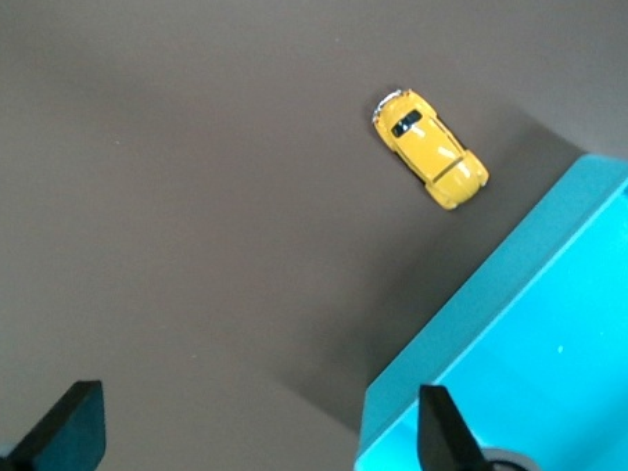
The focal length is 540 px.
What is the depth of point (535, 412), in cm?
50.6
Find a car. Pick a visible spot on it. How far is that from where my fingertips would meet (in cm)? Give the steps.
Where the fingertips would meet: pixel (266, 396), depth ≈ 16.4 cm
Car: pixel (433, 150), depth ≈ 42.5 cm
Ahead = object depth − fingertip depth = 42.5 − 16.4 = 26.1 cm
Right of the fingertips ≈ 11.5 cm
Down from the fingertips ≈ -10.0 cm
Straight-line distance = √(ahead² + right² + down²) = √(26.1² + 11.5² + (-10.0)²) = 30.2 cm
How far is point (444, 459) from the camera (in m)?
0.119
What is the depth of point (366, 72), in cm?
44.4
